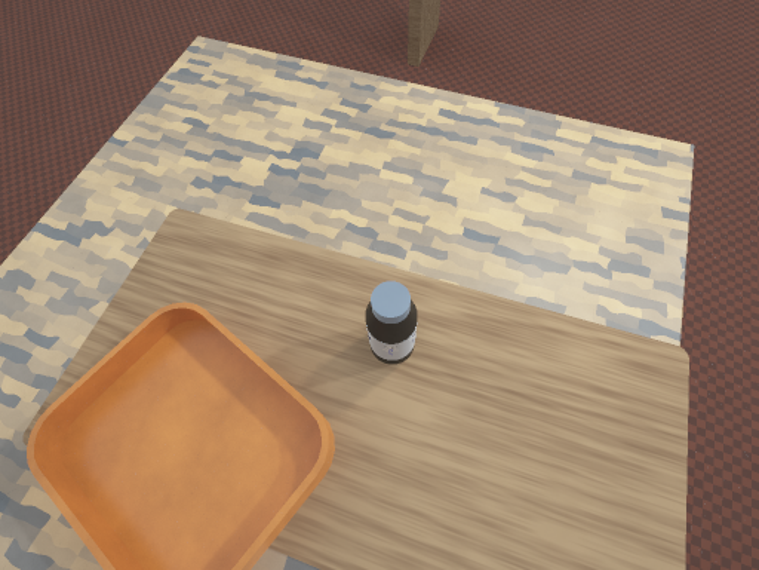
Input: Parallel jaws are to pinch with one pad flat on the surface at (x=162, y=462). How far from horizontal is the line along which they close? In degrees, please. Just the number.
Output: 90
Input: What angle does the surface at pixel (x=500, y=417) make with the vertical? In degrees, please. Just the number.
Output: 90
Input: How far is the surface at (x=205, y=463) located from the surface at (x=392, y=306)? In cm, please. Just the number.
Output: 21.6
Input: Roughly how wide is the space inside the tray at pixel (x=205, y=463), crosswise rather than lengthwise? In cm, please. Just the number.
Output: 16.9
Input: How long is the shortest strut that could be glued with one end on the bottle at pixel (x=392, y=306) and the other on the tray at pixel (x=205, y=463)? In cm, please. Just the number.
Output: 7.1
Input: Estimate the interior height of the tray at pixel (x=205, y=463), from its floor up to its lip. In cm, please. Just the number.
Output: 3.1
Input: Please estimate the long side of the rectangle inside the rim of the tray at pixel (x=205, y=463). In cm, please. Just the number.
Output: 20.3
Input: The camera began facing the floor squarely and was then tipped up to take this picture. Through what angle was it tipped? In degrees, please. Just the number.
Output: 26
